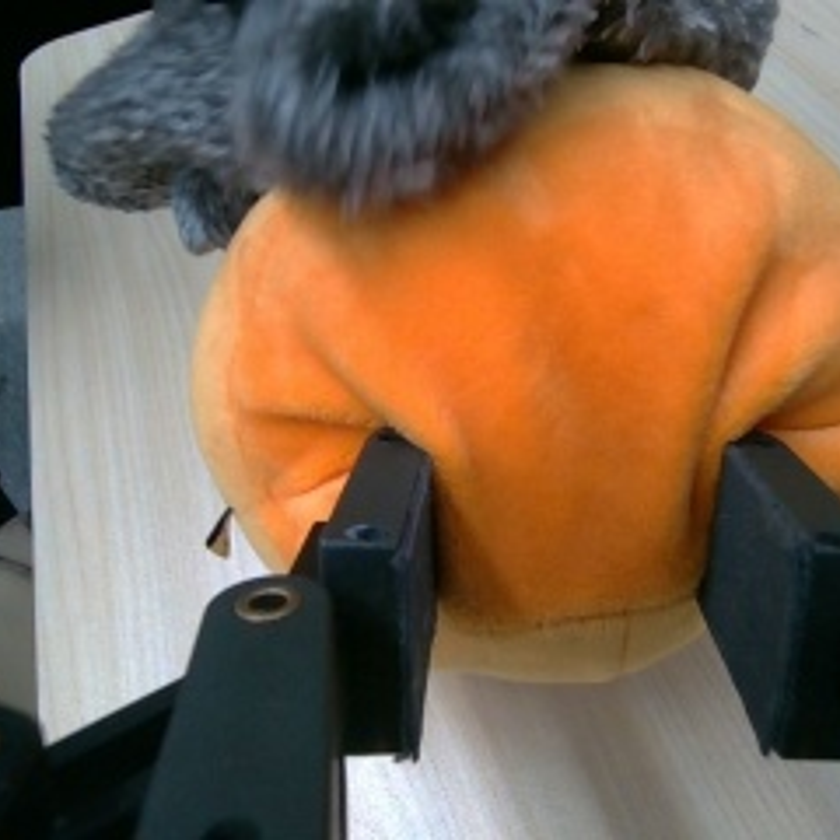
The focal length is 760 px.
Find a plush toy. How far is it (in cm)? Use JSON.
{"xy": [593, 292], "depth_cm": 8.3}
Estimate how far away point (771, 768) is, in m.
0.164
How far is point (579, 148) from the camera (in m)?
0.081
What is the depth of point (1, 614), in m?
0.293
